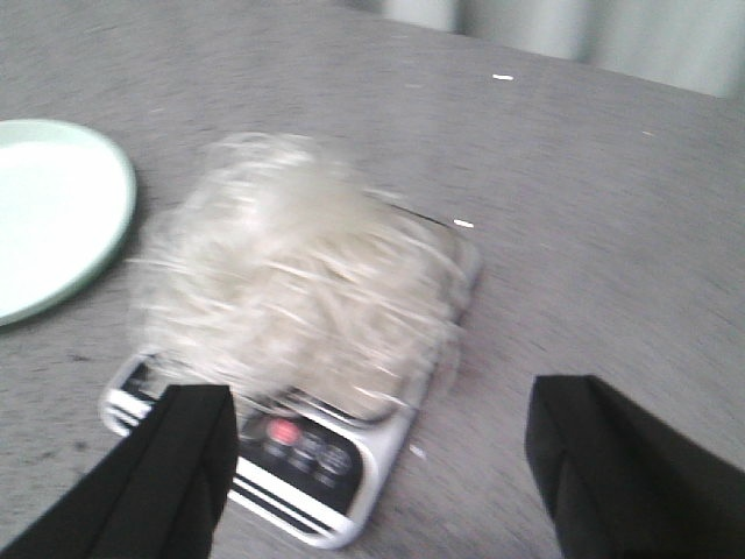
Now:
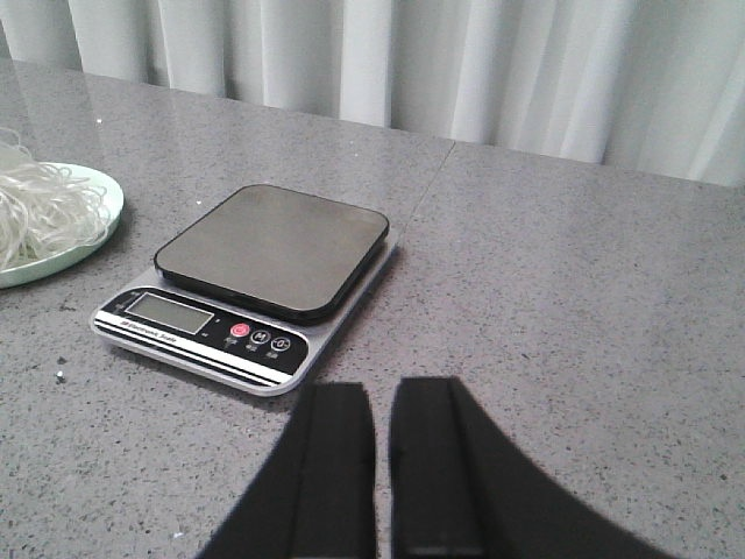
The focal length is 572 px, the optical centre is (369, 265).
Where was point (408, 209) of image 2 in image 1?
[482, 186]
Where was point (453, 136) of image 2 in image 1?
[536, 50]
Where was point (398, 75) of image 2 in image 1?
out of view
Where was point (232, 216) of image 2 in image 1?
hidden
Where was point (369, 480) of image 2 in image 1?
on the gripper
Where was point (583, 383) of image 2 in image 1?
hidden
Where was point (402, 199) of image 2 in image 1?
[473, 169]
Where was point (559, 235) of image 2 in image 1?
[675, 234]
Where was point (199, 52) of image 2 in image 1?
out of view
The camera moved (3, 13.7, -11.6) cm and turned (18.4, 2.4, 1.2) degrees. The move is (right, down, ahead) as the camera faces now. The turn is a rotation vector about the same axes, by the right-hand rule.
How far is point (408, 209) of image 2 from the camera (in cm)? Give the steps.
Same point in image 1: (482, 186)
Lens distortion: small
With the camera's turn undone = (482, 186) rotated by (-18.4, -2.4, -1.2) degrees = (458, 369)
Shift in y = 369 - 209 = 160 px
Pixels from centre = 369 - 265 = 104 px
Depth = (focal length * move down - pixels from centre * move ahead) / shift = (572 * 13.7 - 104 * (-11.6)) / 160 = (7836.4 - (-1206.4)) / 160 = 9042.8 / 160 = 56.5 cm
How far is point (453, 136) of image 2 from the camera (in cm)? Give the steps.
Same point in image 1: (536, 50)
Lens distortion: small
With the camera's turn undone = (536, 50) rotated by (-18.4, -2.4, -1.2) degrees = (498, 241)
Shift in y = 241 - 136 = 105 px
Pixels from centre = 241 - 265 = -24 px
Depth = (focal length * move down - pixels from centre * move ahead) / shift = (572 * 13.7 - (-24) * (-11.6)) / 105 = (7836.4 - 278.4) / 105 = 7558 / 105 = 72.0 cm
